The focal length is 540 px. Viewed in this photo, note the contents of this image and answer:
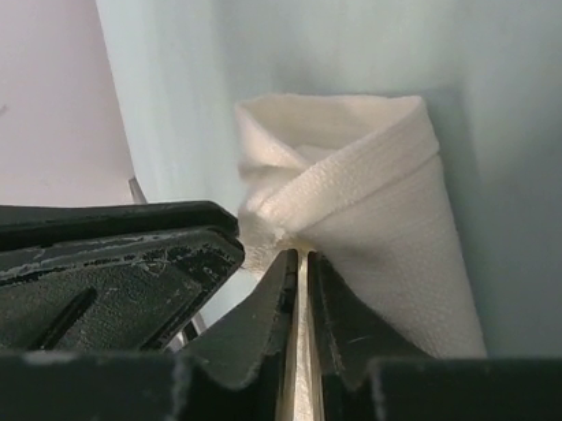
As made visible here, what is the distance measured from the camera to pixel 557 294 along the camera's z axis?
3.38 inches

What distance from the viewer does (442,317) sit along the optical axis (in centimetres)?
10.7

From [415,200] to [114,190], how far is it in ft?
1.952

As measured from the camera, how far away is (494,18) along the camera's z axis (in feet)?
0.267

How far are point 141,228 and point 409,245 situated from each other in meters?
0.072

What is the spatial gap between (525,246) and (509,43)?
3.4 cm

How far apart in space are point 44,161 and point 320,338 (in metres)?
0.569

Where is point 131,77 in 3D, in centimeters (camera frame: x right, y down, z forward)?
(-11.4, -10.2, 41.2)

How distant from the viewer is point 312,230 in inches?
4.66

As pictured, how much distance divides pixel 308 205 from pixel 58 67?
1.615ft

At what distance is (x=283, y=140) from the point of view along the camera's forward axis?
0.139 meters

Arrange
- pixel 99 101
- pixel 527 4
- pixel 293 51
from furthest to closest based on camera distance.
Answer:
1. pixel 99 101
2. pixel 293 51
3. pixel 527 4

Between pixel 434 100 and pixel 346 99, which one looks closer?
pixel 434 100

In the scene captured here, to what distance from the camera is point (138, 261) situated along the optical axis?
0.136 m

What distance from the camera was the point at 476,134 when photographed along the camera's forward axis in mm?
92

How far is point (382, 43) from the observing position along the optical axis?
0.110m

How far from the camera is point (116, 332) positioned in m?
0.144

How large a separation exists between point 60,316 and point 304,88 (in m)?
0.088

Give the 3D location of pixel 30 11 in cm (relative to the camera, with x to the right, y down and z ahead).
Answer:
(-22.7, -18.1, 48.9)

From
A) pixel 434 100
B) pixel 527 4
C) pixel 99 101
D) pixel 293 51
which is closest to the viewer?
pixel 527 4

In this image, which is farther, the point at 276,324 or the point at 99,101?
the point at 99,101

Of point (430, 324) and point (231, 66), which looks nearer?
point (430, 324)

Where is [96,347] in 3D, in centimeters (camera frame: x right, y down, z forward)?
(-4.9, 3.7, 14.5)
